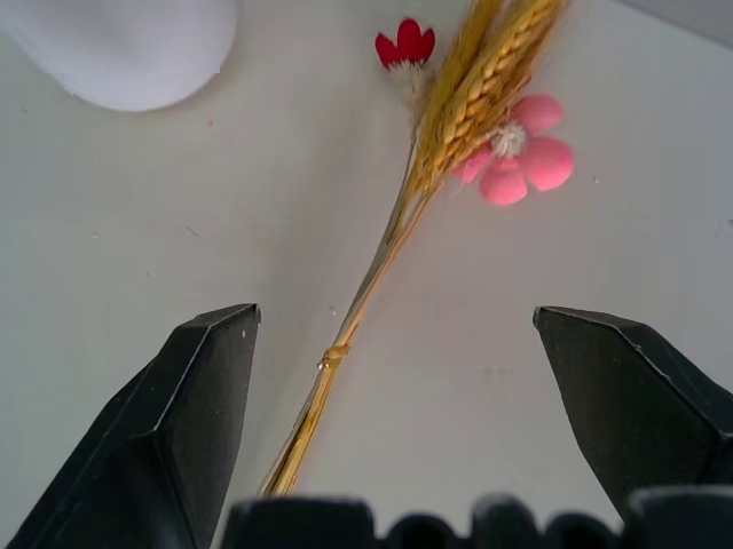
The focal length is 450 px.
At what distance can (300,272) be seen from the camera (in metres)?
0.180

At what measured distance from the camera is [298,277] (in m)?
0.180

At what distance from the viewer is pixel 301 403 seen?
171 millimetres

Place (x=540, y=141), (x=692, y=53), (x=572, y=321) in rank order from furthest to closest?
1. (x=692, y=53)
2. (x=540, y=141)
3. (x=572, y=321)

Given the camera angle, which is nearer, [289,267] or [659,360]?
[659,360]

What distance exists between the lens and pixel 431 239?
18.5 centimetres

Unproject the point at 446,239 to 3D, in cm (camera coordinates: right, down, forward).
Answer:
(3.5, -1.4, 18.5)

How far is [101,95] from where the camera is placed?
0.529ft

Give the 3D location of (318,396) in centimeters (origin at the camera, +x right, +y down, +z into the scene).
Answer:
(-1.6, 4.5, 16.7)

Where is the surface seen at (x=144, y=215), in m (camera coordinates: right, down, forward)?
(-0.086, -0.023, 0.179)

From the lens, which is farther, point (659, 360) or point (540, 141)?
point (540, 141)

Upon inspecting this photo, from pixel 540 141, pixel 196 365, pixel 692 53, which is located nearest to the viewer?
pixel 196 365

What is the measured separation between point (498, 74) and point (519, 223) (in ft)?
0.197

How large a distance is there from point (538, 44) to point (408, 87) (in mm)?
50

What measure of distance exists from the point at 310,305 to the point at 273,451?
0.184 ft

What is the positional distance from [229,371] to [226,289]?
0.099 metres

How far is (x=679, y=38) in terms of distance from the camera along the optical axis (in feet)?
0.672

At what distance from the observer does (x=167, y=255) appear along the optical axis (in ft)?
0.583

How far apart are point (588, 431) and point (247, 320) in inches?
2.78

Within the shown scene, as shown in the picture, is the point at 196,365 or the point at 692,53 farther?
the point at 692,53

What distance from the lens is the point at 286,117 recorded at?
18.8cm

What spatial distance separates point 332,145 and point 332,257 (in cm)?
4.7

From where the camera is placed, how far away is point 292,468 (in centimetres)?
16.1
